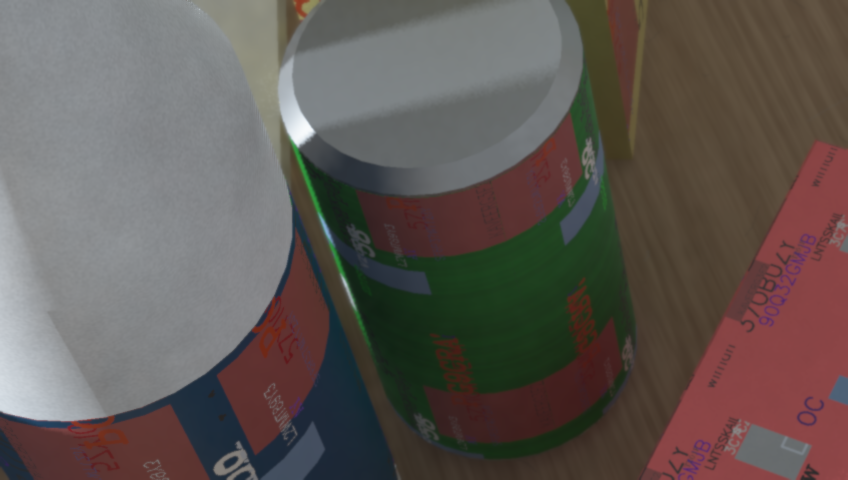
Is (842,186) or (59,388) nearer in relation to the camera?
(59,388)

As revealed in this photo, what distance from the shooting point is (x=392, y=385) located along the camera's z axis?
567 mm

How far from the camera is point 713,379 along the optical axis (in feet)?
1.61

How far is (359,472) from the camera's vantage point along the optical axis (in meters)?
0.50

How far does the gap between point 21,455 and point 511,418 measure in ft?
0.48

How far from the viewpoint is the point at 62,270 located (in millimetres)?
393

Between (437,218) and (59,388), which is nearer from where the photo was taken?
(59,388)

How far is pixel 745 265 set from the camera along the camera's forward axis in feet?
1.96

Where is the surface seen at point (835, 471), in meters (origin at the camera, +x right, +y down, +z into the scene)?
(0.083, 0.047, 0.475)

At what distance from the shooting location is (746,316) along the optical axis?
1.639 feet

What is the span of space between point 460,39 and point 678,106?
146 mm

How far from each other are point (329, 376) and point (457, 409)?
0.09m

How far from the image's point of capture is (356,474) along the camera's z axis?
495 mm

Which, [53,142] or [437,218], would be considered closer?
[53,142]

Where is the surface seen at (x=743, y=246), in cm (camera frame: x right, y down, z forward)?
(8.2, 0.2, 60.2)

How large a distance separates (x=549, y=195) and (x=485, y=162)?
0.02 meters

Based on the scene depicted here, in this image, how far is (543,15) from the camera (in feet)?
1.63

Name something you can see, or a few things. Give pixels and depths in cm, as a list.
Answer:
- can (467, 213): 48.8 cm
